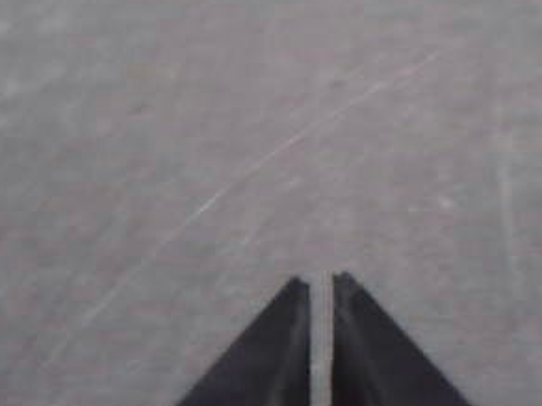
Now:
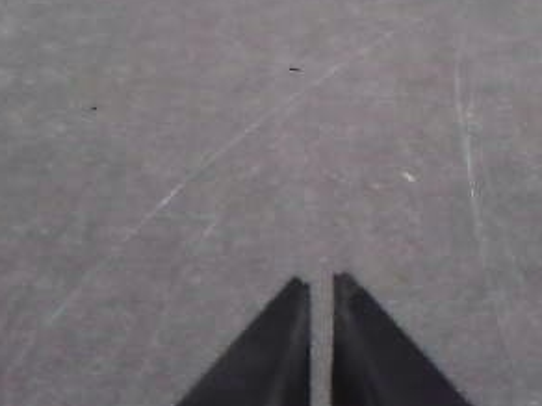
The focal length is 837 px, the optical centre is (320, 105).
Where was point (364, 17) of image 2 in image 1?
[408, 37]
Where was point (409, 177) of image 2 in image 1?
[444, 203]
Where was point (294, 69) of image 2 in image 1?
[337, 84]
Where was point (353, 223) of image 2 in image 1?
[387, 245]
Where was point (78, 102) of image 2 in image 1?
[124, 102]
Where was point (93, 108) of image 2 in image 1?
[138, 108]
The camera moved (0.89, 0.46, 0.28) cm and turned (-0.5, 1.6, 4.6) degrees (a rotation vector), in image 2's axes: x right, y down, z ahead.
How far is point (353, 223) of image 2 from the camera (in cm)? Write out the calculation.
Same point in image 1: (387, 245)
Lens distortion: small
Without the rotation = (387, 245) rotated by (0.5, -1.6, -4.6) degrees = (374, 232)
Shift in x = 374 − 353 = 21 px
Pixels from centre = 374 − 320 = 54 px
Depth = (focal length × move right − pixels from centre × move ahead) ÷ shift = (837 × 0.89 − 54 × 0.28) ÷ 21 = (744.93 − 15.12) ÷ 21 = 729.81 ÷ 21 = 34.8 cm
